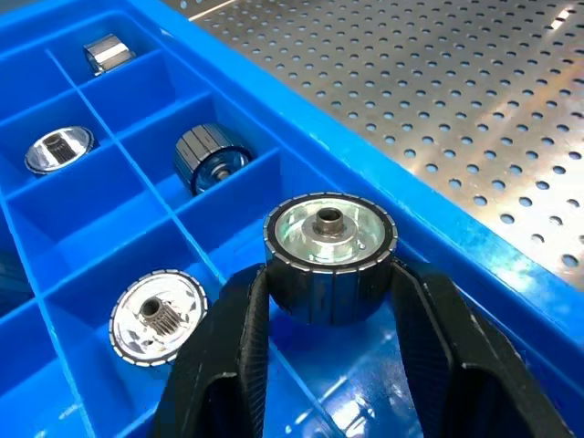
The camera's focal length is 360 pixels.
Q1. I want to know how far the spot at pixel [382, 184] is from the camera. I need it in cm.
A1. 11.0 centimeters

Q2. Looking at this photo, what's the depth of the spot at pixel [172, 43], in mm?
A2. 178 millimeters

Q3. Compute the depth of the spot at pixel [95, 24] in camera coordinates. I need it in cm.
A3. 21.0 centimeters

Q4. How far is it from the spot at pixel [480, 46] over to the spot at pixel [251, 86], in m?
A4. 0.194 meters

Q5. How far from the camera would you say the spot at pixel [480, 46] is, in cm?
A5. 24.9 centimeters

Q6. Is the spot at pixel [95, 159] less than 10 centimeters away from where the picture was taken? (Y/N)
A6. N

